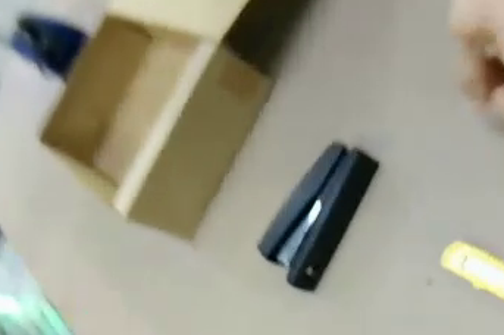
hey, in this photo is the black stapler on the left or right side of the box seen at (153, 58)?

Right

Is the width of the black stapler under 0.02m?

No

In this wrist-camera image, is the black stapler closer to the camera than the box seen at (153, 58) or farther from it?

Closer

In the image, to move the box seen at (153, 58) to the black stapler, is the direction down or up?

Down

